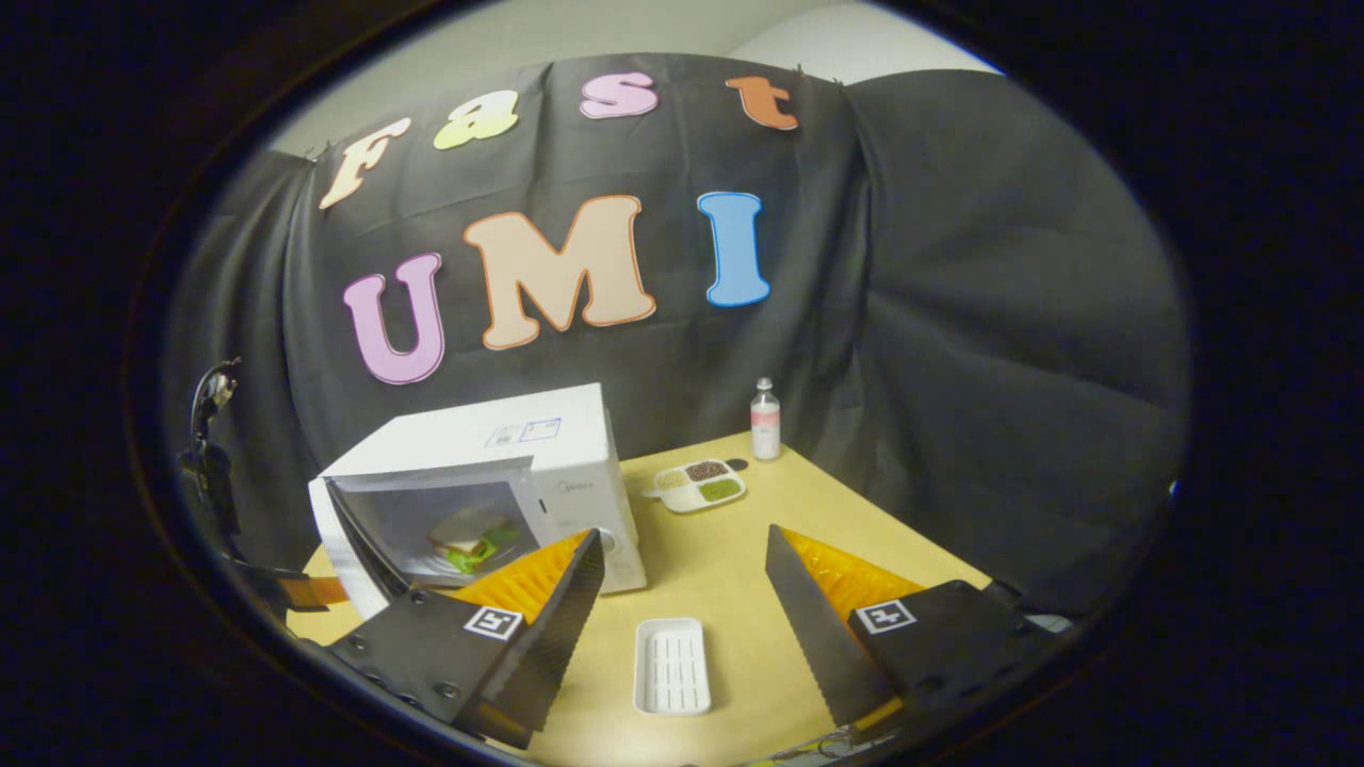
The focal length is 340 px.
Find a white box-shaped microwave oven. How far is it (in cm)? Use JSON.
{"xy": [501, 469], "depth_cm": 30.2}
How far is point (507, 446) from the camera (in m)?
0.33
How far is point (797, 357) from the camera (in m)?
0.81
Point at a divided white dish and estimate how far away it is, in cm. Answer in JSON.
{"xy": [699, 485], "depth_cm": 61.9}
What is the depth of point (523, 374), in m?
0.64
